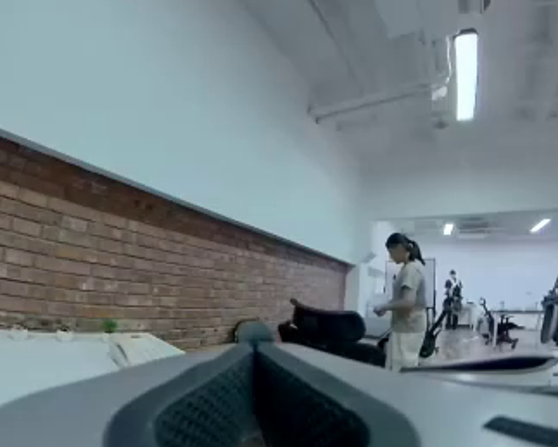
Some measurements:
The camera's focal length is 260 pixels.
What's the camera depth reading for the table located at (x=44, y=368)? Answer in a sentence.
Its depth is about 0.50 m.
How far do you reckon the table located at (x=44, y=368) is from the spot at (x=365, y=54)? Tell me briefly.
Around 3.07 m.
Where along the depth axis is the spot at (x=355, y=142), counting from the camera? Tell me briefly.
Approximately 3.65 m.
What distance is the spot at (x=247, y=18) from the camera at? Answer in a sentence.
The camera is 1.69 m from the spot at (x=247, y=18).
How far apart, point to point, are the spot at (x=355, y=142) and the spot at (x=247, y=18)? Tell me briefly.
Just about 2.40 m.
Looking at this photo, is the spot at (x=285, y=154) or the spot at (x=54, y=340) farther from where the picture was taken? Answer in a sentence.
I think the spot at (x=285, y=154).
